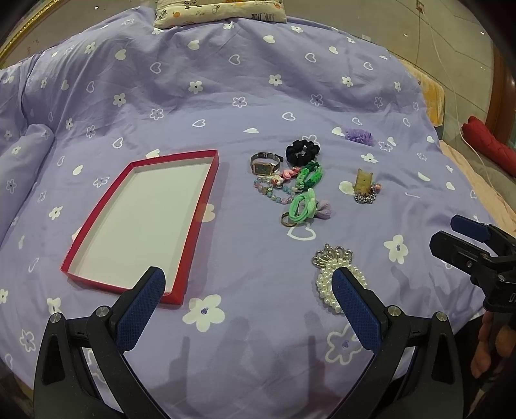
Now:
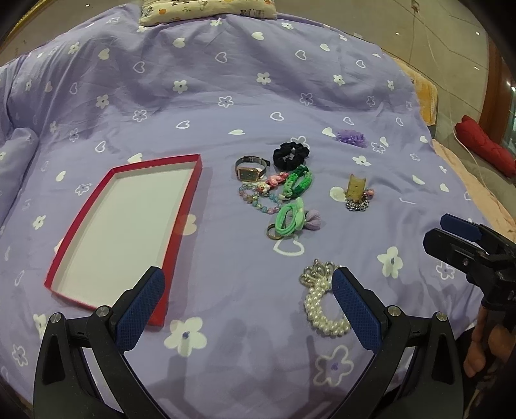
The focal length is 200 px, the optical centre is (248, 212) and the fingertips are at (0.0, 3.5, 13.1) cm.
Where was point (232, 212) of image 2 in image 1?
[247, 202]
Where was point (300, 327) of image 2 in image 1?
[313, 304]
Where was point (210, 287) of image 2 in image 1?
[228, 267]
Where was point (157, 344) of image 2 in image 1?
[175, 321]
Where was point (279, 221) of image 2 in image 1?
[292, 210]
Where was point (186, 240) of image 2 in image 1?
[205, 226]
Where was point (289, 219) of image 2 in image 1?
[301, 208]
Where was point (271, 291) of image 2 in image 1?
[285, 271]
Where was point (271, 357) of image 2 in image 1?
[284, 335]
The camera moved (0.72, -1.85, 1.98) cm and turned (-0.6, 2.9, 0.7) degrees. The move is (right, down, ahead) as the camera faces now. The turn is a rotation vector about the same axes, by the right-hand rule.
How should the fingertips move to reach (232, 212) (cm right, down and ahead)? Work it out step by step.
Same point in image 1: (247, 202)
Lens distortion: small
Without the rotation = (247, 202) rotated by (0.6, -2.9, -0.7) degrees = (237, 200)
Disparity in y = 200 - 212 = -12 px
Pixels from centre = 200 - 212 = -12 px
Depth = (focal length · move down - pixels from centre · move ahead) / disparity = (200 · (-1.85) - (-12) · 1.98) / (-12) = (-370 - (-23.76)) / (-12) = -346.24 / (-12) = 28.9 cm
Right of the camera = (x - centre x) · depth / focal length = (232 - 248) · 28.9 / 200 = -2.3 cm
Down from the camera = (y - centre y) · depth / focal length = (212 - 212) · 28.9 / 200 = 0.0 cm
Offset = (right, down, depth) - fingertips = (-2.3, 0.0, 28.9) - (0.0, 3.5, 13.1) = (-2.3, -3.5, 15.8) cm
Is that point where the fingertips would close? no
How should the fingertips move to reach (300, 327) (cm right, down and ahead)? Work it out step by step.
Same point in image 1: (313, 304)
Lens distortion: too large to triangulate
Depth by eye ≈ 15.8 cm
Right of the camera ≈ 4.8 cm
Down from the camera ≈ 10.7 cm
Offset = (right, down, depth) - fingertips = (4.8, 10.7, 15.8) - (0.0, 3.5, 13.1) = (4.8, 7.2, 2.7) cm
Is that point where the fingertips would close? no
